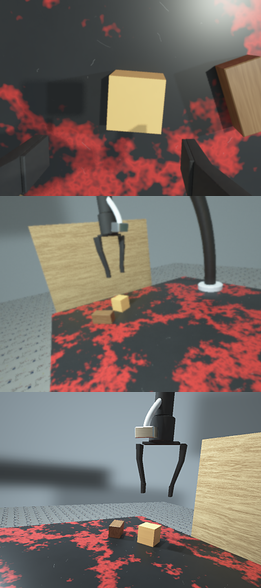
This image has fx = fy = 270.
the spot at pixel x=116, y=132 distance from the block at x=135, y=101: 6.3 centimetres
the block at x=135, y=101 or the spot at pixel x=41, y=48 nearer camera: the block at x=135, y=101
direct distance the spot at pixel x=160, y=194–the spot at pixel x=6, y=54: 20.1 centimetres
line length the spot at pixel x=41, y=48 to the spot at pixel x=77, y=10: 4.8 centimetres
the spot at pixel x=45, y=113 distance from lens: 26.6 centimetres
measured depth of the spot at pixel x=116, y=132: 26.6 centimetres
